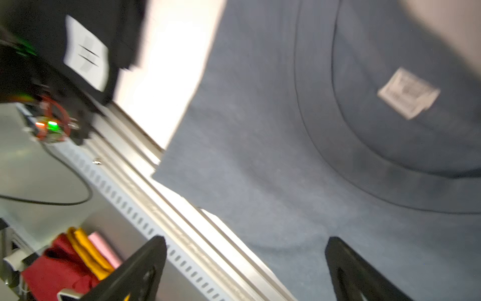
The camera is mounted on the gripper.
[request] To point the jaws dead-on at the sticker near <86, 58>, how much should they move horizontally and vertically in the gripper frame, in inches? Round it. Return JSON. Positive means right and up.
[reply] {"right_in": -6, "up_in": 4}
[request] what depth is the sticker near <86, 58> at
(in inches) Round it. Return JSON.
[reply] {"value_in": 7}
